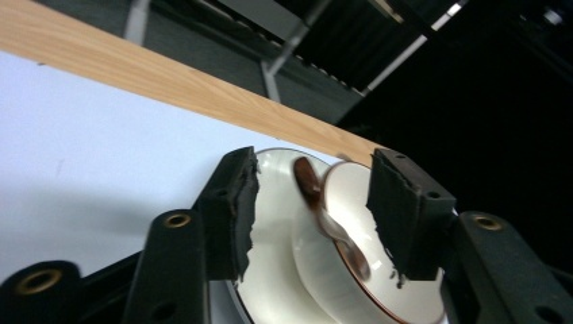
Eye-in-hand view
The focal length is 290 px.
The brown wooden spoon near 327,220 lies at roughly 16 cm from the camera.
The brown wooden spoon near 327,220 lies at a distance from the surface at 484,201 of about 115 cm.
The camera sees the surface at 331,37 at a depth of 220 cm.
The surface at 297,107 sits 180 cm from the camera.
